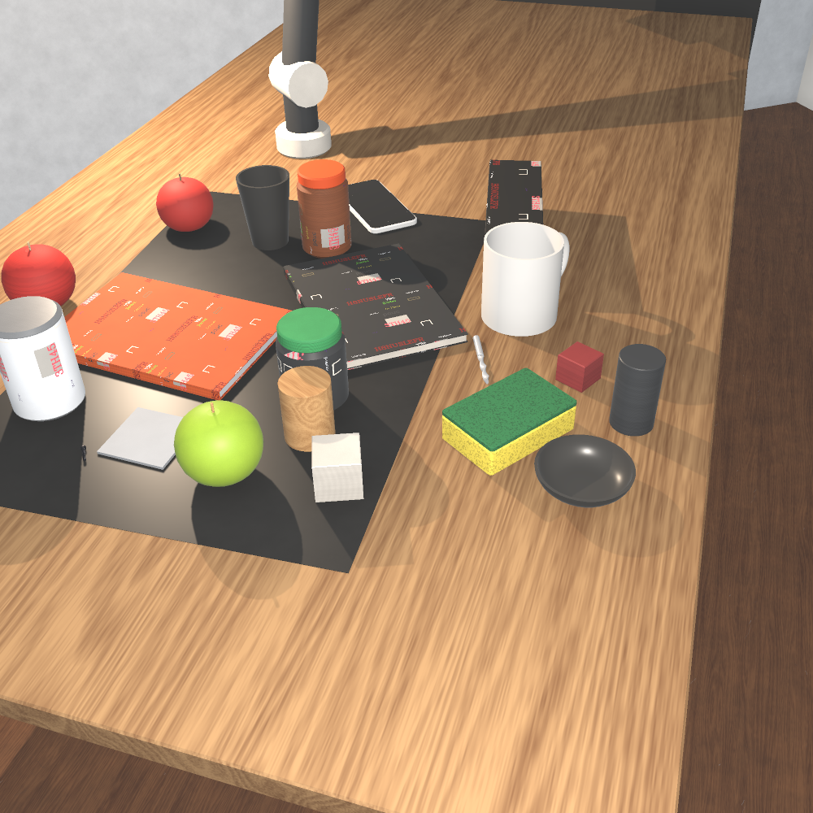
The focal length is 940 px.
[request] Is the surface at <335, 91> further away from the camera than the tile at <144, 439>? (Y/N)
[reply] Y
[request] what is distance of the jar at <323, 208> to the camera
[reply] 46.1 inches
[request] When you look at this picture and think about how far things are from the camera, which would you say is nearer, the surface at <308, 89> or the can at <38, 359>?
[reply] the can at <38, 359>
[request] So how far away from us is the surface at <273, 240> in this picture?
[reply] 48.5 inches
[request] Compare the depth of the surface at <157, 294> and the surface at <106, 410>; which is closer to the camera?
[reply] the surface at <106, 410>
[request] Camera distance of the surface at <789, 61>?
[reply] 153.3 inches
